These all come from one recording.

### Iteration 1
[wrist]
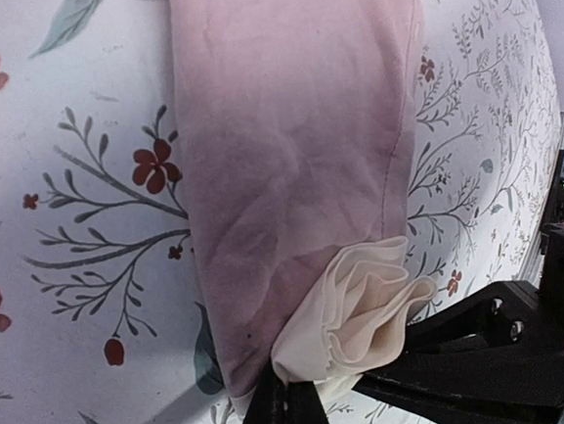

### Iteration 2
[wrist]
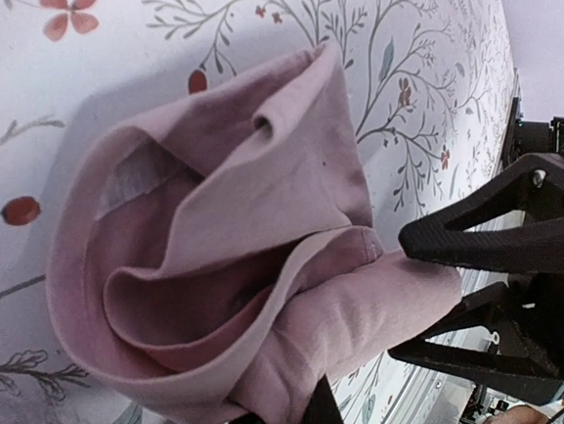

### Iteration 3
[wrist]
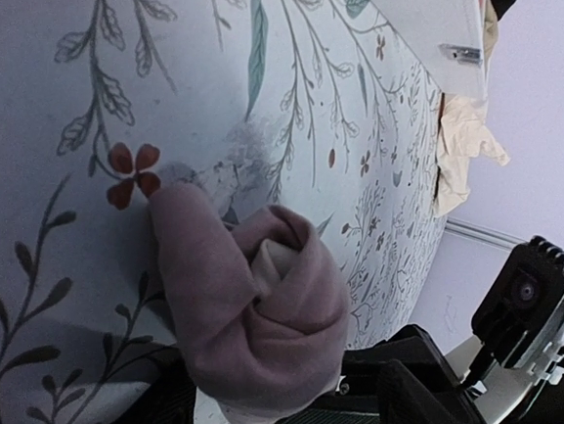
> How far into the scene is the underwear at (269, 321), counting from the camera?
7.1 cm
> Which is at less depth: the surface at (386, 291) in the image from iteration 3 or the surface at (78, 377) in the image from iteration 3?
the surface at (78, 377) in the image from iteration 3
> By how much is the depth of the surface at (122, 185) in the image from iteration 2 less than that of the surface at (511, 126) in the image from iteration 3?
47.0 cm
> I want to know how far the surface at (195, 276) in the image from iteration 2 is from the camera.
7.4 cm
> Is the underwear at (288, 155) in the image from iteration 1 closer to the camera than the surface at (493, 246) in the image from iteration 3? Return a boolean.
true
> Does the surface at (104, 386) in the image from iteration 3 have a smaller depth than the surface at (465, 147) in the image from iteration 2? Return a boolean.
true
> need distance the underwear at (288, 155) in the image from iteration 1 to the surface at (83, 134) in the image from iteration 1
5.8 cm
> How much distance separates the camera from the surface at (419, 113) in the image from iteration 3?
25.2 cm
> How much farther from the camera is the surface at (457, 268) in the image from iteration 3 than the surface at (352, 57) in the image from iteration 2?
68.6 cm
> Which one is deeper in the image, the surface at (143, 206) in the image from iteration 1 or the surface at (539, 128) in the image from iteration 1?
the surface at (539, 128) in the image from iteration 1
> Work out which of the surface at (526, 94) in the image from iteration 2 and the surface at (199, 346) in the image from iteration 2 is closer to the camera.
the surface at (199, 346) in the image from iteration 2
